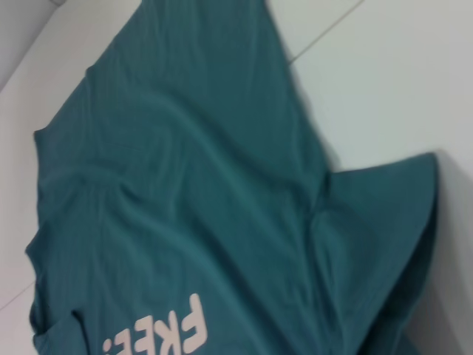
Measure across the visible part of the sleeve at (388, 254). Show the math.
Actual size ≈ 8.0 cm
Opposite edges: (316, 254), (431, 254)
Size in pixels = 431 − 316 = 115 px
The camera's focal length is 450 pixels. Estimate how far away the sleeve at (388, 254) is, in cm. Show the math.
Distance = focal length × actual size ÷ size in pixels = 450 × 8.0 ÷ 115 = 31.3 cm
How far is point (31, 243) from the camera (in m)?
0.67
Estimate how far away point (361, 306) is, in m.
0.30
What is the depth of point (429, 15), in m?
0.32
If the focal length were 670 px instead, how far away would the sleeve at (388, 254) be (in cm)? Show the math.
Distance = focal length × actual size ÷ size in pixels = 670 × 8.0 ÷ 115 = 46.6 cm
